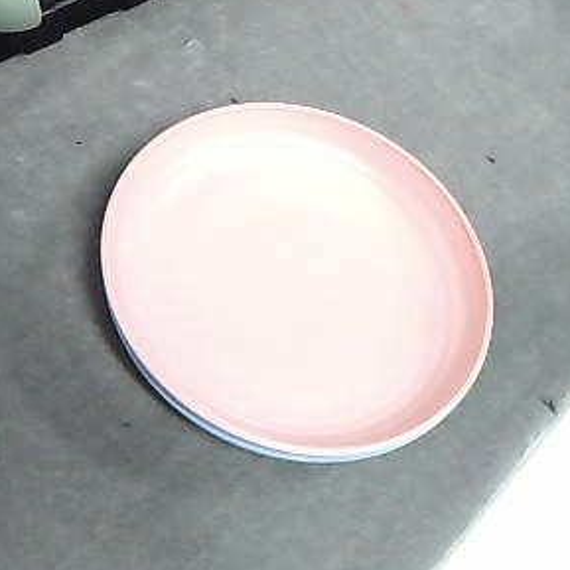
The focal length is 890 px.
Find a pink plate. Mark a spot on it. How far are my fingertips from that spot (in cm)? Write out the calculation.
Where the fingertips would meet: at (329, 411), depth ≈ 12.3 cm
Pink plate: at (296, 273), depth ≈ 47.4 cm
Ahead = object depth − fingertip depth = 47.4 − 12.3 = 35.1 cm
Right of the fingertips ≈ -1.5 cm
Down from the fingertips ≈ 1.1 cm
Total distance = √(ahead² + right² + down²) = √(35.1² + (-1.5)² + 1.1²) = 35.1 cm
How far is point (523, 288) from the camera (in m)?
0.519
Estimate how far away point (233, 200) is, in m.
0.488
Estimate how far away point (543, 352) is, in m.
0.498
